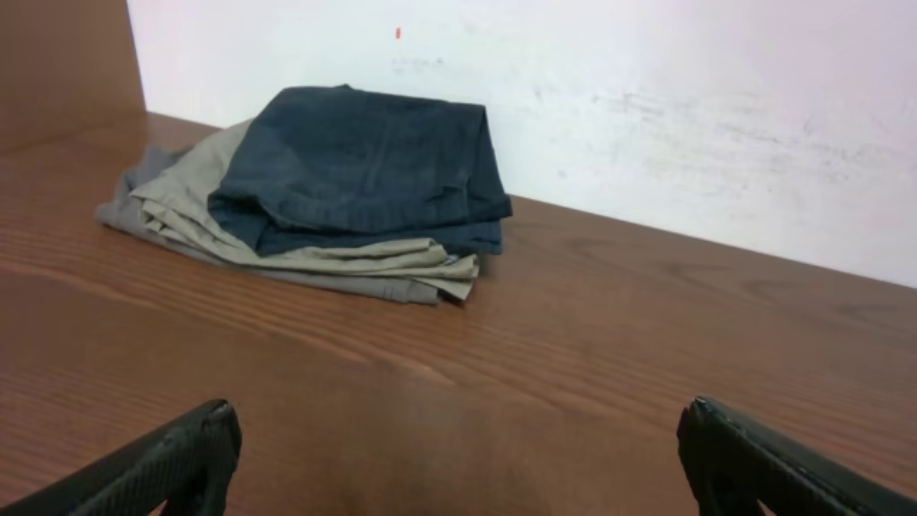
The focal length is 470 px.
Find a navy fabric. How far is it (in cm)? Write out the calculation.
Pixel: (364, 166)
Opposite edges: (226, 171), (496, 169)
Size in pixels = sqrt((496 - 226)**2 + (171 - 169)**2) = 270 px
True size ~ 24.5 cm
Distance = focal length * true size / size in pixels = 470 * 24.5 / 270 = 42.6 cm
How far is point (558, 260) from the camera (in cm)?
49.0
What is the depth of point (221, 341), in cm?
31.8
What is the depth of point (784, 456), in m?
0.070
